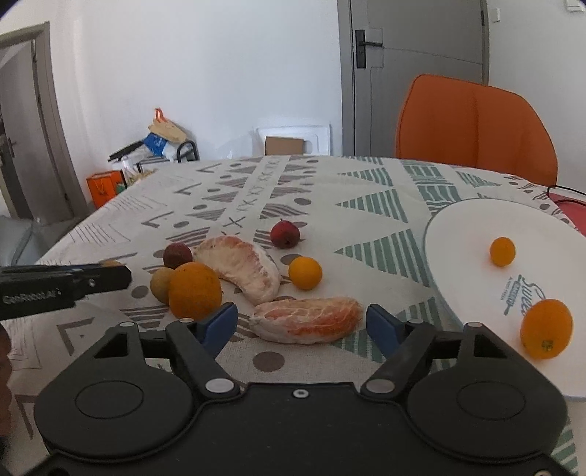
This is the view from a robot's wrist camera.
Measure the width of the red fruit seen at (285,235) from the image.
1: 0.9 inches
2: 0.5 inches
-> 1
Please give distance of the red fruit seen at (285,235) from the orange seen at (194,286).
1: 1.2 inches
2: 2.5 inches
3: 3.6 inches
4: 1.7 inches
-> 3
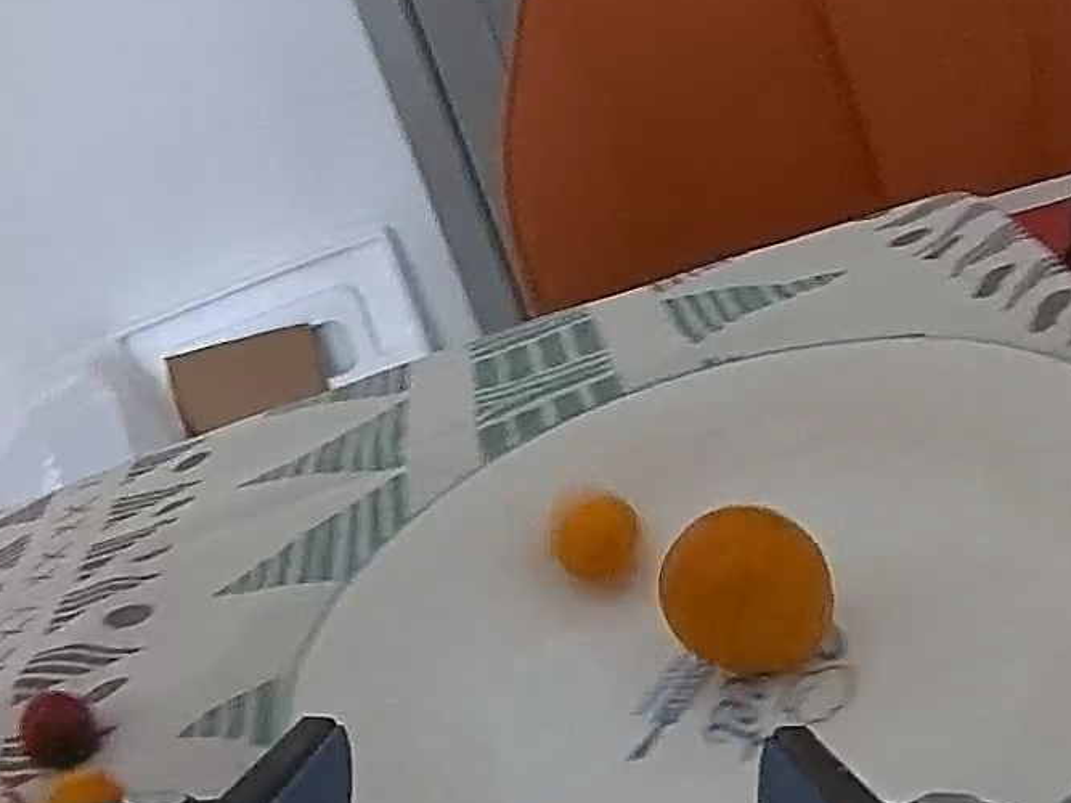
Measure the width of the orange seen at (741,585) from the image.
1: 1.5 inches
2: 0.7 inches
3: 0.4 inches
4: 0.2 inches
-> 1
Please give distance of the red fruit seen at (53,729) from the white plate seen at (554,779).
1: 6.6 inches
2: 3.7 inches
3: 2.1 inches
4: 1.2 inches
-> 1
